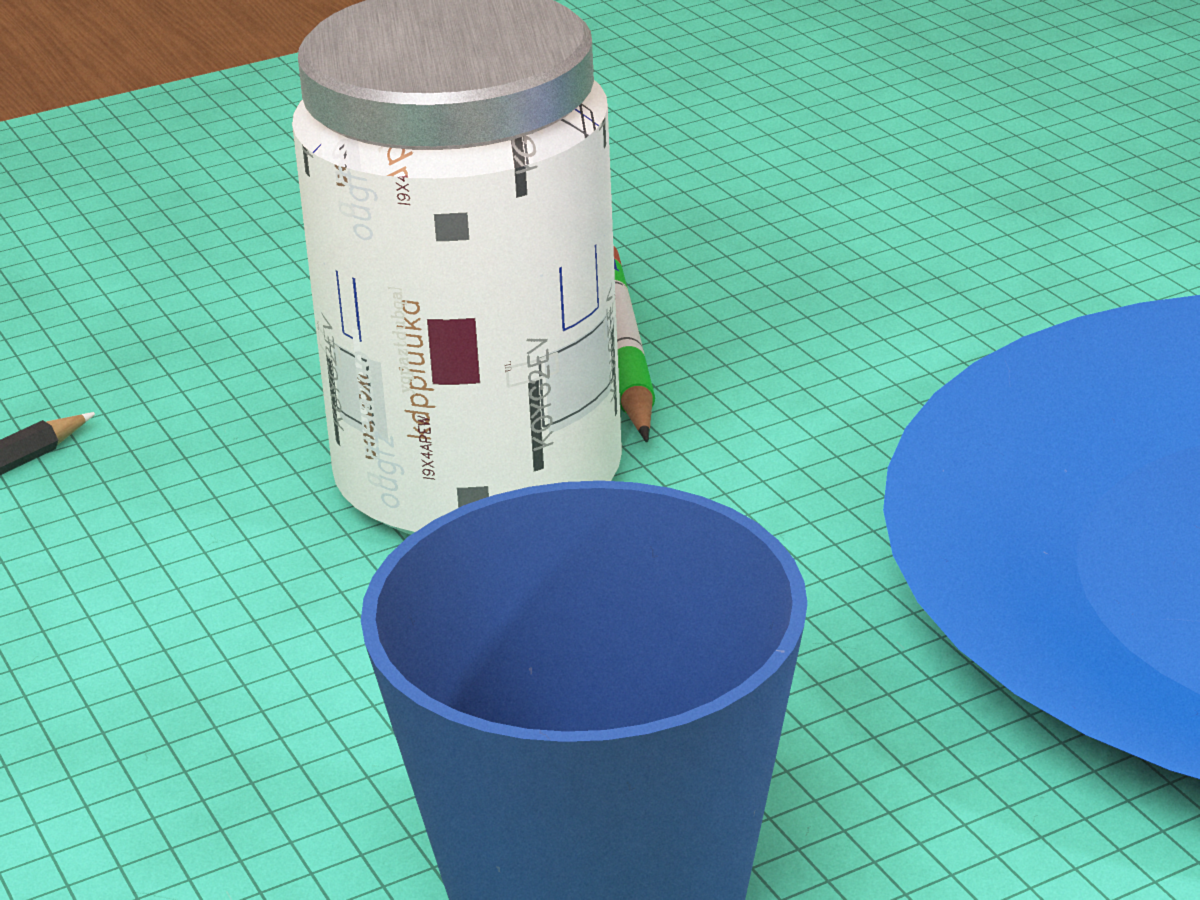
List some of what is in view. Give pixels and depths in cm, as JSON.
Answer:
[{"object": "jar", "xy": [459, 251], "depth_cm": 59.7}]

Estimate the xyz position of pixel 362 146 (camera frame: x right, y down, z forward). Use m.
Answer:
(-0.058, -0.075, 0.593)

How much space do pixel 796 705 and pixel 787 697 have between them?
0.102 m

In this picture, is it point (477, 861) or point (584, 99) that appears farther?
point (584, 99)

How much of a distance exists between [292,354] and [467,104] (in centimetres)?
18.1

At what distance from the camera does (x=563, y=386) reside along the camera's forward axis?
2.062 ft

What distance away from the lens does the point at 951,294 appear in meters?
0.757

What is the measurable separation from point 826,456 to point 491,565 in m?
0.182

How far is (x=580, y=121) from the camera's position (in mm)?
604

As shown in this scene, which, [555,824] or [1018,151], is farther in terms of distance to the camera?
[1018,151]

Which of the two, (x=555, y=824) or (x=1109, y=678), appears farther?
(x=1109, y=678)

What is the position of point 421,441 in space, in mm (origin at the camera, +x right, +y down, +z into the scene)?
(-46, -2, 628)

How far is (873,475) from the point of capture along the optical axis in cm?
67.0

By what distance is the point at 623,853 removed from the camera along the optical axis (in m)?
0.470

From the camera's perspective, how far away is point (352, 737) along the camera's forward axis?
580 mm

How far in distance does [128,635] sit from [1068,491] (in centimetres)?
25.1

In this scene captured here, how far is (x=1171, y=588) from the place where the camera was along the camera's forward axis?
612 mm

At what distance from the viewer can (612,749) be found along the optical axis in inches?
17.68
